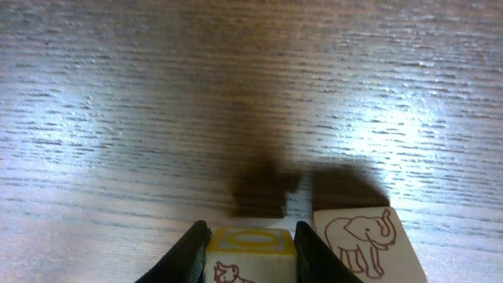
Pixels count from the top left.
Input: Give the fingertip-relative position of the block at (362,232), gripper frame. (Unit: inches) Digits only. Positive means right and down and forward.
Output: (+1.6, -0.2, -0.2)
